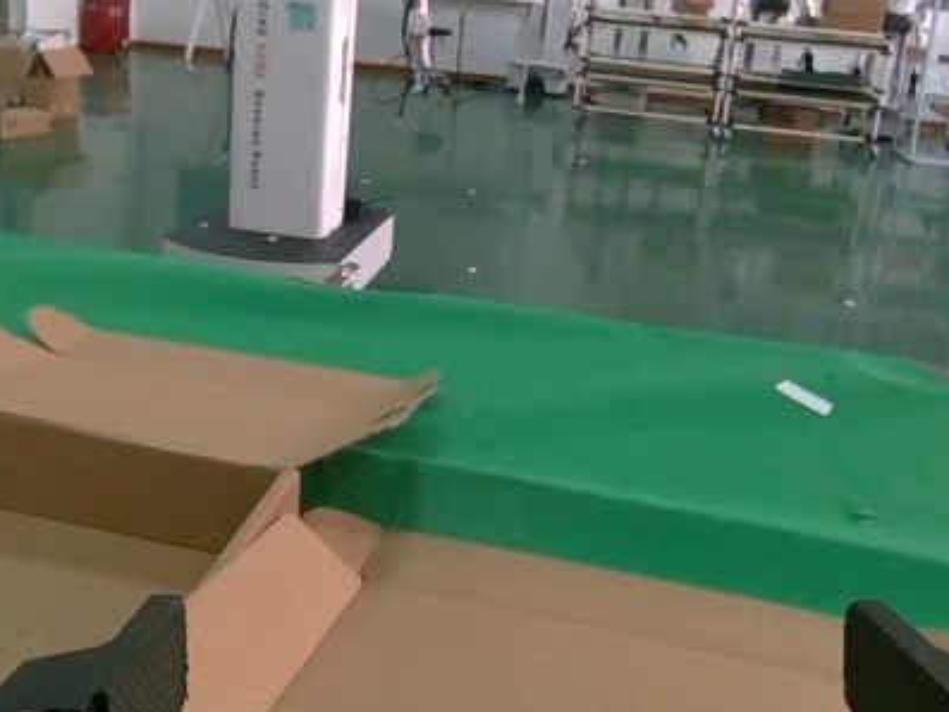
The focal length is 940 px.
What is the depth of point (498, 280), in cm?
324.4
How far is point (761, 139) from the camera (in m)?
5.87
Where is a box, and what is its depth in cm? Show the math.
Pixel: (849, 13)
Opposite edges: (824, 10), (884, 15)
Size in pixels = √((884 − 824)² + (15 − 10)²) = 60 px
Actual size ≈ 34.9 cm
Distance = focal length × actual size / size in pixels = 940 × 34.9 / 60 = 546.8 cm
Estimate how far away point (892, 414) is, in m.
0.65
